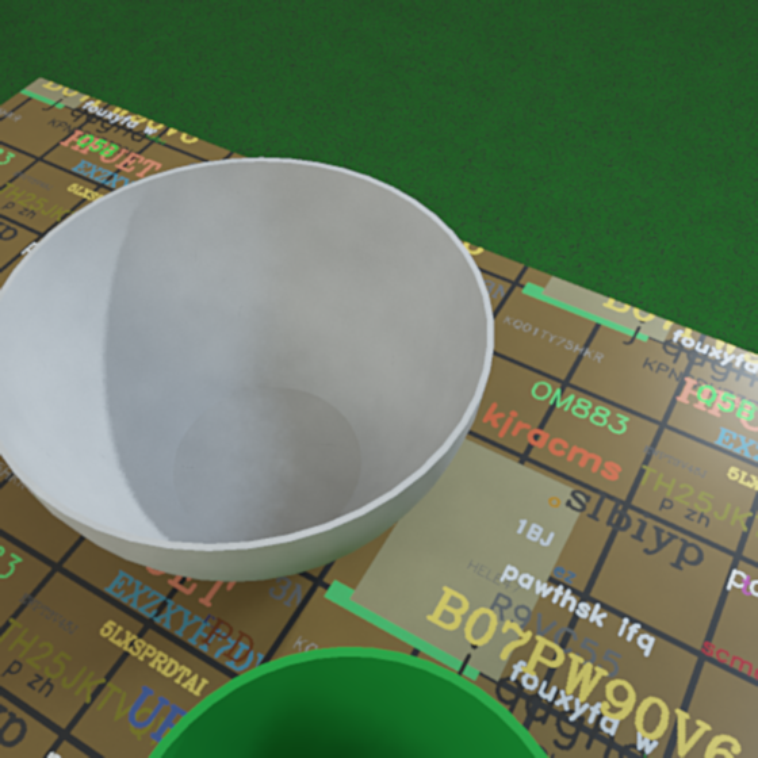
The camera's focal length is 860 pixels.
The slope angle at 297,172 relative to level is 86 degrees.
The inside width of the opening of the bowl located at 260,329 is 16.7 cm.
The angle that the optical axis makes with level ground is 52 degrees.
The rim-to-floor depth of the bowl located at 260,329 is 9.1 cm.
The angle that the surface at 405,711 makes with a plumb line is 4 degrees.
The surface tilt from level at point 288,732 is 85 degrees.
